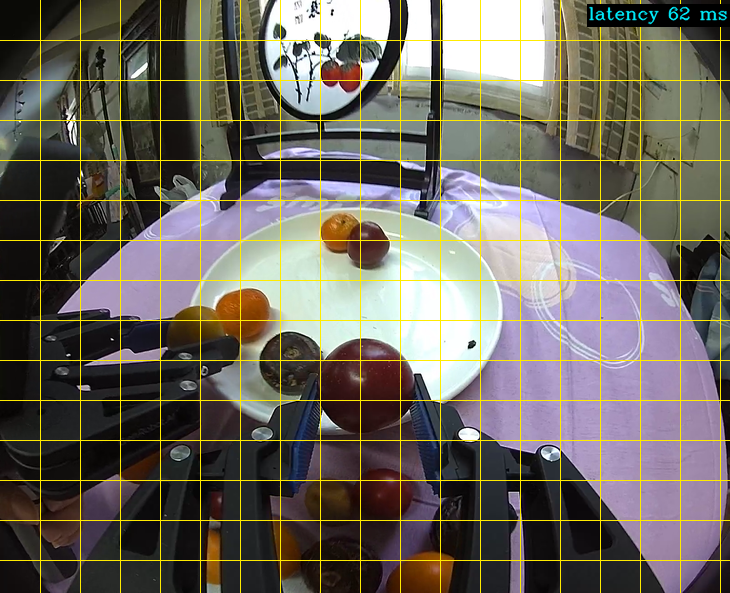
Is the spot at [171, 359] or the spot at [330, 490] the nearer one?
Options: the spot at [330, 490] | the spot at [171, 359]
the spot at [171, 359]
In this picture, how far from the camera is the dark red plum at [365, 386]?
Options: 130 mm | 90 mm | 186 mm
90 mm
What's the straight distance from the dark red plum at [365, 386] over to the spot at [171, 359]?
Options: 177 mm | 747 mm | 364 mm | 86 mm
86 mm
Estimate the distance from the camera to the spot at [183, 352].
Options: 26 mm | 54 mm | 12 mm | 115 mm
115 mm
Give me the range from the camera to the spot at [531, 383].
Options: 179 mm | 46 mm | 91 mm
179 mm
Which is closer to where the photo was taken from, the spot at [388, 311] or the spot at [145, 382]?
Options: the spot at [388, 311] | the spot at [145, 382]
the spot at [145, 382]
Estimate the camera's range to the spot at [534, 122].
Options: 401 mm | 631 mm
631 mm
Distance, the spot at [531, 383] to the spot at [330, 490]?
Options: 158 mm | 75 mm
158 mm
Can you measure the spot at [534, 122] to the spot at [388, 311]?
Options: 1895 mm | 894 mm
894 mm
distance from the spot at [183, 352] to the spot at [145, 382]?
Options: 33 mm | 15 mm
33 mm
